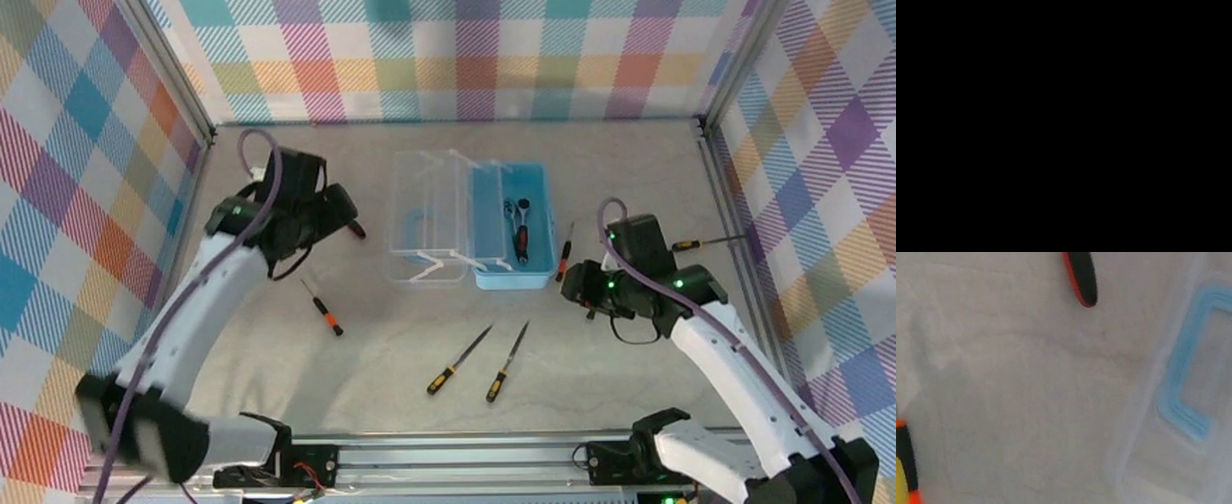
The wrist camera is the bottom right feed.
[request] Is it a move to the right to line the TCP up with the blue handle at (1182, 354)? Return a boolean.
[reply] True
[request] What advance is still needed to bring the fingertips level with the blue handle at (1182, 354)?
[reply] 9.1 in
